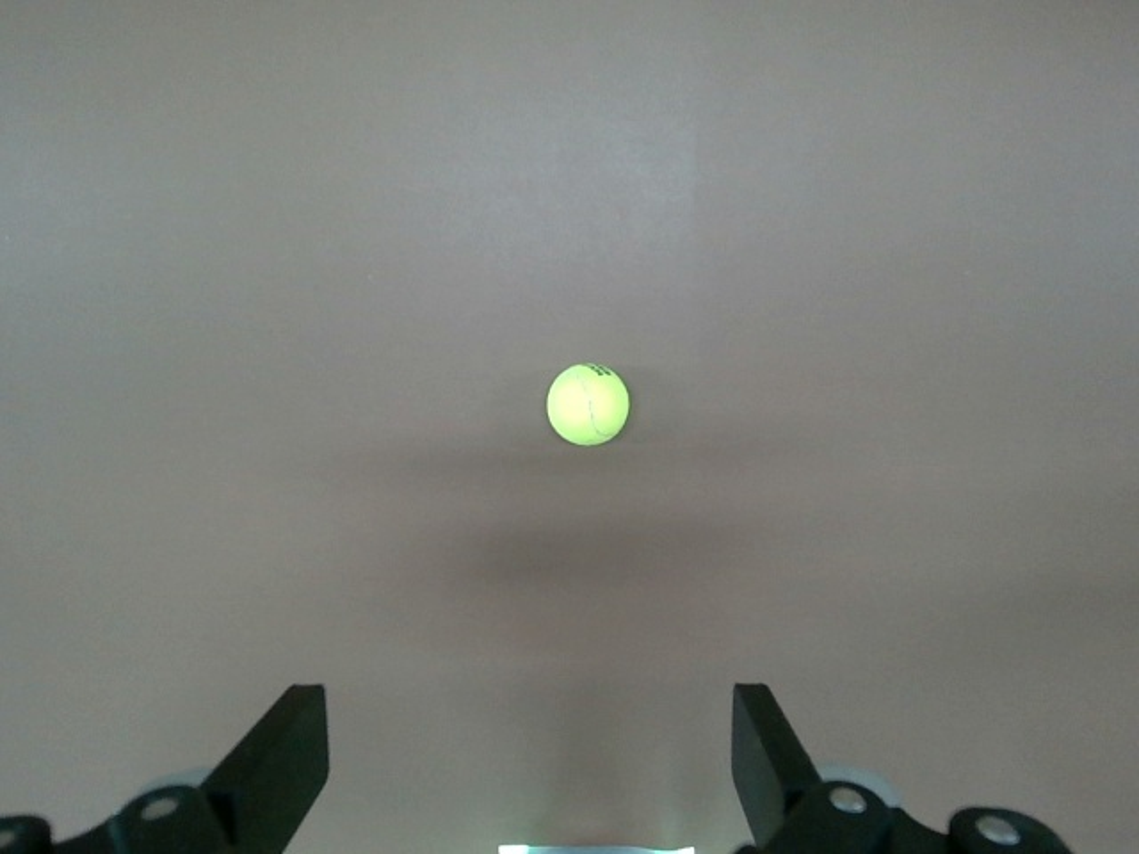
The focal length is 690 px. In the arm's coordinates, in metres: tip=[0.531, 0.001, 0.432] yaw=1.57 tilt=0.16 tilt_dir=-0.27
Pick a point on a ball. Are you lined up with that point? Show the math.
Ball: pixel (588, 402)
Where the gripper would land: (581, 397)
Offset right in the picture ≈ 0.005 m
Offset up in the picture ≈ -0.004 m
Picture right, in the arm's axes = (cos(yaw), sin(yaw)) = (cos(1.57), sin(1.57)) = (0.001, 1.000)
Picture up, in the arm's axes = (-sin(yaw), cos(yaw)) = (-1.000, 0.001)
Move = offset right * picture right + offset up * picture up = 0.005 * (0.001, 1.000) + (-0.004) * (-1.000, 0.001) = (0.004, 0.005) m
Goal = tip + move = (0.531, 0.001) + (0.004, 0.005) = (0.535, 0.006) m
Distance to move = sqrt(0.004^2 + 0.005^2) = 0.006 m
Lined up (within 0.02 m)? 0.006 < 0.02, so yes
